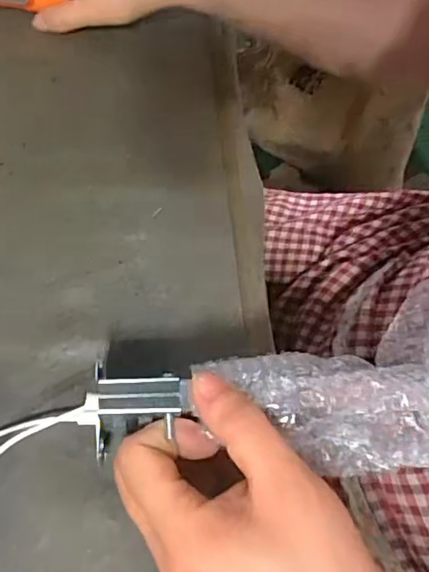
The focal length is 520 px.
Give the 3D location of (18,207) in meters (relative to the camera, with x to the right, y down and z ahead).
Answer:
(-0.126, -0.051, 0.311)

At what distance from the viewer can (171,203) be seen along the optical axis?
12.80 inches

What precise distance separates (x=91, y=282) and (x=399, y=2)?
26.5cm

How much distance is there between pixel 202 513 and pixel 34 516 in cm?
10.3

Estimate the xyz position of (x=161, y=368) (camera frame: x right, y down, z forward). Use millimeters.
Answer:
(-32, 43, 292)

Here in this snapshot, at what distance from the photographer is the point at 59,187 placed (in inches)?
12.49

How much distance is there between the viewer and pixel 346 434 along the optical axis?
25.4 centimetres

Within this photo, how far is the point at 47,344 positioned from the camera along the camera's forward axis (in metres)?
0.288

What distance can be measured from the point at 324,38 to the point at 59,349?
270 mm

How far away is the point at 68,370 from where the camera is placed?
285 mm

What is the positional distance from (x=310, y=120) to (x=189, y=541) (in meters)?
1.084

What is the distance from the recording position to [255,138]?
118.8 centimetres

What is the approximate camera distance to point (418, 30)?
35.7 cm

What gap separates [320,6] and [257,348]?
0.740ft

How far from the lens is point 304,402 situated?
236mm

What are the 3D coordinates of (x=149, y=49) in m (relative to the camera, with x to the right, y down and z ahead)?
(-0.050, -0.177, 0.368)

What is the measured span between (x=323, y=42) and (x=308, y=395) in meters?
0.250

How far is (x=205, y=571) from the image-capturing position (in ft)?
0.672
